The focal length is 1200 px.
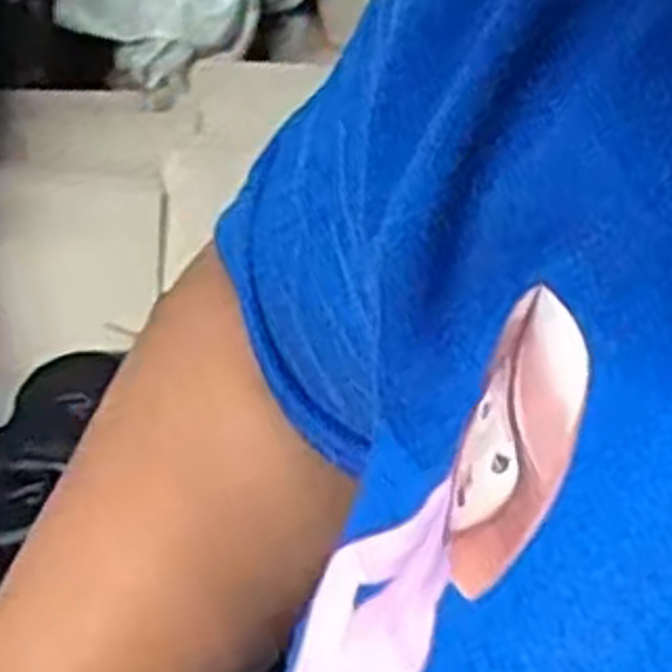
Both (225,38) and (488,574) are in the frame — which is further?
(225,38)

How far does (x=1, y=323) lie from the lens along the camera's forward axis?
71.7 cm

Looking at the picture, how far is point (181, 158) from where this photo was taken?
717 millimetres

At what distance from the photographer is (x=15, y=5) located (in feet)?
2.250

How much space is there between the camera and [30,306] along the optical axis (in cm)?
72.1

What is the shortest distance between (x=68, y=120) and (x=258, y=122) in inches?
4.51

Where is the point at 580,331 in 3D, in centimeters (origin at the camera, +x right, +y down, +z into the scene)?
(3.5, -0.1, 17.4)

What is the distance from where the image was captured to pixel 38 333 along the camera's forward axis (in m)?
0.737

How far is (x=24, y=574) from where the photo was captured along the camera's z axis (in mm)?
326

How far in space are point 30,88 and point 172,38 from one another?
0.292ft

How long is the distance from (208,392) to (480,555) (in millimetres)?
174

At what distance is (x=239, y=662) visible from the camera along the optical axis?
1.071 feet

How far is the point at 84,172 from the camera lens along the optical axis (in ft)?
2.289

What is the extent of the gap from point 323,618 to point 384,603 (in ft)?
0.042

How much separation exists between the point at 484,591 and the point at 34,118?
58.6 cm

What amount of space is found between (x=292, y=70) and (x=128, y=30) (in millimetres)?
104

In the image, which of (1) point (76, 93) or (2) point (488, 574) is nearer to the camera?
(2) point (488, 574)

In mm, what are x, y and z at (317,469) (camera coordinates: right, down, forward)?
(-5, 38, 338)

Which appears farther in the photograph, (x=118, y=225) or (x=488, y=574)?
(x=118, y=225)

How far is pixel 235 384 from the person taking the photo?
0.341m

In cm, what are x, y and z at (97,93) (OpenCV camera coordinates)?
(-14.5, -14.7, 73.0)
